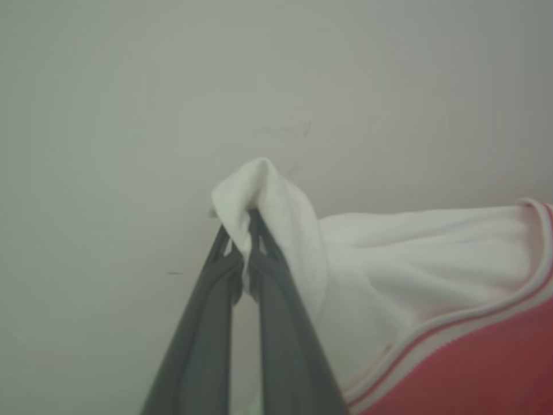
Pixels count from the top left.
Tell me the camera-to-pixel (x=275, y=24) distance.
Roughly 21.7 cm

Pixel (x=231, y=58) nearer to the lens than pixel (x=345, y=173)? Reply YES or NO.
YES

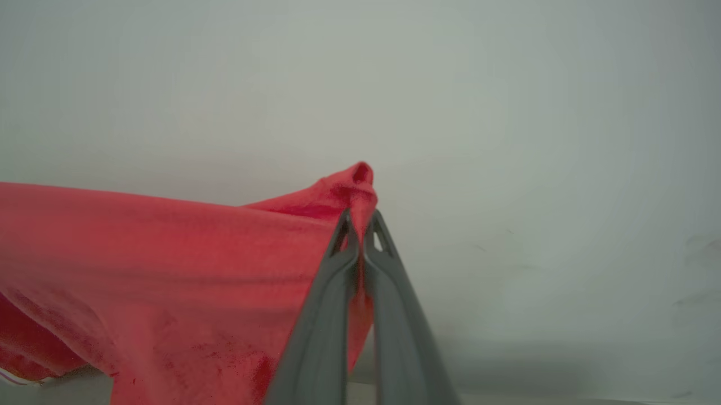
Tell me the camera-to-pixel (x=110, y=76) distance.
Roughly 23.7 cm

